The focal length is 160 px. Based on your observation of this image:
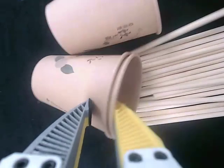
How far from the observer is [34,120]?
0.211 meters

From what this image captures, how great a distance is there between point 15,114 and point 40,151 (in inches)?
6.51

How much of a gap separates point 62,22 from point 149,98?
0.403ft

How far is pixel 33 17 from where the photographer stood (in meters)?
0.196

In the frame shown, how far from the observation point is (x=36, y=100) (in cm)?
20.7

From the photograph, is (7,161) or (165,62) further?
(165,62)

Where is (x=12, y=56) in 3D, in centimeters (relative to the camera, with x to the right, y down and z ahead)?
(-12.3, -3.2, 20.6)

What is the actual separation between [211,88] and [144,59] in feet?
0.259

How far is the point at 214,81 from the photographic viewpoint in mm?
173

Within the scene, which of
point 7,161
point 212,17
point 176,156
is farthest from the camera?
point 176,156

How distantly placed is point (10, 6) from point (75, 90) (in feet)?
0.497

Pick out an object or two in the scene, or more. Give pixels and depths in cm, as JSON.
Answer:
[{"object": "gripped cup", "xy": [80, 87], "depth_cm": 13.4}, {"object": "loose cup", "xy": [102, 21], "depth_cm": 13.3}]

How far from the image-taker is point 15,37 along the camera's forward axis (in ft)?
0.664

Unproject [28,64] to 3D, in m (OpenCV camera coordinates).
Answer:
(-0.102, -0.023, 0.204)

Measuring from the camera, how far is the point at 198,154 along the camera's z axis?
18.6cm

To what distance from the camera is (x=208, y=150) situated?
184 millimetres

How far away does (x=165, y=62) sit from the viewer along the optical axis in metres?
0.177

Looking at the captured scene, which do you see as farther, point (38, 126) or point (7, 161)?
point (38, 126)
